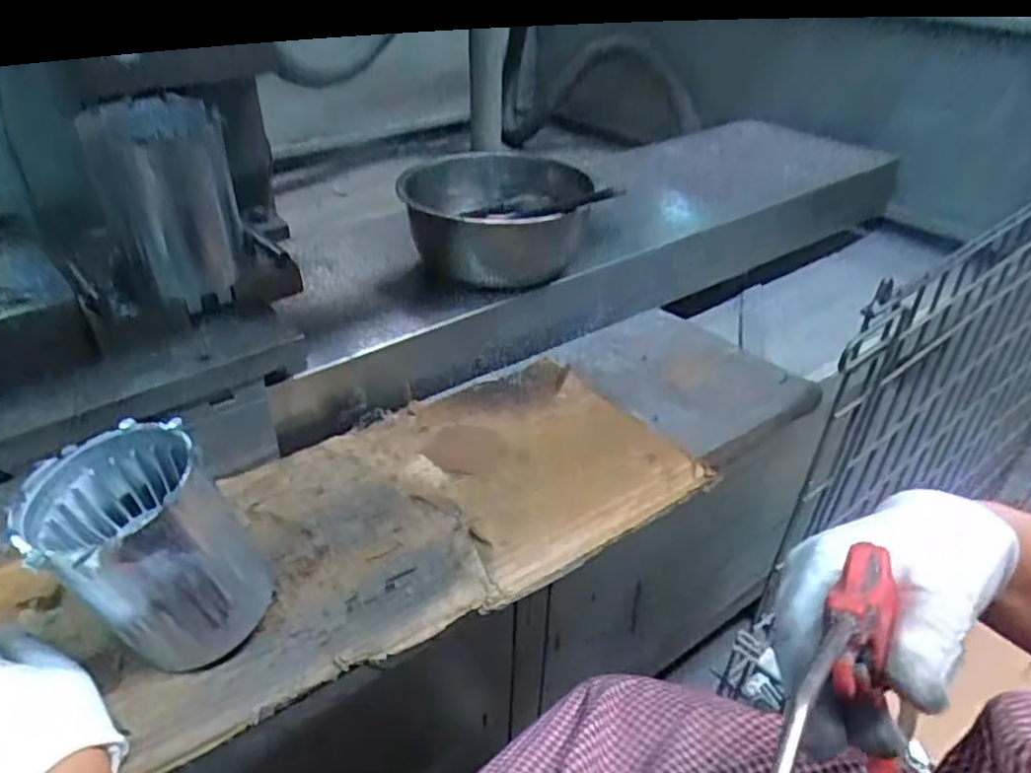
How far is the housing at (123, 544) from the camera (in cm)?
40.6
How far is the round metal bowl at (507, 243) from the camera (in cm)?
71.5
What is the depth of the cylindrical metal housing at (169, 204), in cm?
53.6
